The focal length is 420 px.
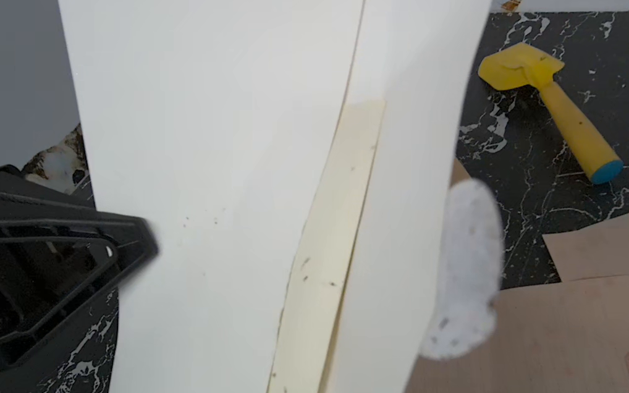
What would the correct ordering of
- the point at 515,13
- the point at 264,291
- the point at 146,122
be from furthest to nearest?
the point at 515,13 > the point at 146,122 > the point at 264,291

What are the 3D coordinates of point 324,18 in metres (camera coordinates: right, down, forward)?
(0.004, -0.045, 0.121)

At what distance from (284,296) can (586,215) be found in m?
0.29

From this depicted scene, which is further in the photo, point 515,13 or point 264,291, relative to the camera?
point 515,13

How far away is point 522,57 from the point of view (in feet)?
1.40

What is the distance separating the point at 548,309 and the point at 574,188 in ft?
0.36

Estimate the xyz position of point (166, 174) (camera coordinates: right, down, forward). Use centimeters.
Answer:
(-5.4, -0.7, 16.4)

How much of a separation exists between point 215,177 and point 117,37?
5.9 cm

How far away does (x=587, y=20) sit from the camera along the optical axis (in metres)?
0.46

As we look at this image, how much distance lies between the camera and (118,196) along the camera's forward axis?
0.17 meters

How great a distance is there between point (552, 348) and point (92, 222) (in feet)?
0.92

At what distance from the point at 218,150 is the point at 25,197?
7.8 centimetres

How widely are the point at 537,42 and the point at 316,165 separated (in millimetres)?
451

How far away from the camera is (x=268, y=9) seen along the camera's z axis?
132 mm

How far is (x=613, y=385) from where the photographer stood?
0.23 meters

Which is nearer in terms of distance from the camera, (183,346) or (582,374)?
(183,346)

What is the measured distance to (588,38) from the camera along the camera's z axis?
44.0cm

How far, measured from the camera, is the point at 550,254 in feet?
1.00

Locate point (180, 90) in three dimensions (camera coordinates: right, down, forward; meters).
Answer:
(-0.046, -0.034, 0.157)

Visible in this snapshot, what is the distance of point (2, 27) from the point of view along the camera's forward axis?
0.60 metres

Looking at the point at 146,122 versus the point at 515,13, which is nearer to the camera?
the point at 146,122

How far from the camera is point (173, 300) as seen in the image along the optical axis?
170mm

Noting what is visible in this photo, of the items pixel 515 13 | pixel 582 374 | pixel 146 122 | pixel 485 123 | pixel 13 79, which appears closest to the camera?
pixel 146 122
